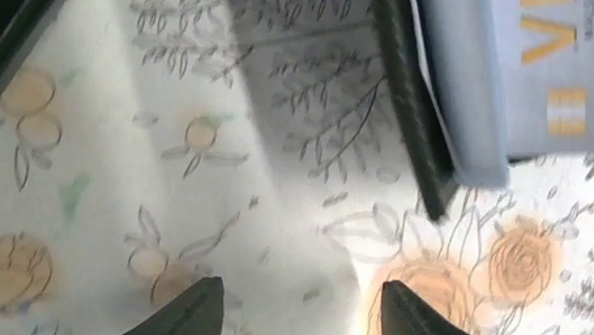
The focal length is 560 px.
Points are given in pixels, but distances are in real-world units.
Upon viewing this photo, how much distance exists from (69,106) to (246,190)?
0.049 m

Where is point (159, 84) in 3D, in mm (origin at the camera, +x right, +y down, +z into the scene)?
(-35, -21, 149)

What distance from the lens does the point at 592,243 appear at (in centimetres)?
19.7

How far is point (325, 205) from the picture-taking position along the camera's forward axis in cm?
16.3

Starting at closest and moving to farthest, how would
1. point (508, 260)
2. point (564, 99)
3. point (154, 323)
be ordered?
1. point (154, 323)
2. point (564, 99)
3. point (508, 260)

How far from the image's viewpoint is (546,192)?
19.1 cm

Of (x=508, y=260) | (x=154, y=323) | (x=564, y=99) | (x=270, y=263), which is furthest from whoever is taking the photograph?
(x=508, y=260)

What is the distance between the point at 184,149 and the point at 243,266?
1.40 inches

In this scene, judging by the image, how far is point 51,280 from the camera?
0.137 m

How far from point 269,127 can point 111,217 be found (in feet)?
0.159

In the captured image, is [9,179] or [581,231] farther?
[581,231]

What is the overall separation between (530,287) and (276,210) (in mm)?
95

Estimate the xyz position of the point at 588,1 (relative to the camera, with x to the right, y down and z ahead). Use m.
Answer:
(0.063, -0.036, 0.124)

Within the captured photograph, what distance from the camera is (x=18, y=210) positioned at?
0.136m

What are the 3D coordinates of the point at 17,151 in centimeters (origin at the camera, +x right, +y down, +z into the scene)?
(-6.7, -0.4, 13.6)

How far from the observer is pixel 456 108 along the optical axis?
0.116 metres

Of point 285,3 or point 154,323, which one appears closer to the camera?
point 154,323

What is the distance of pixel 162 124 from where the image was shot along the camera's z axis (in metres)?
0.148

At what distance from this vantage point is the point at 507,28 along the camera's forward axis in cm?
12.8

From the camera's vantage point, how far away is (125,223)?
0.144 m

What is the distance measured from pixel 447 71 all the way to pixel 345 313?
81 millimetres

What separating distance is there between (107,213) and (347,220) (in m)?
0.067

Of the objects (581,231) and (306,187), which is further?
(581,231)
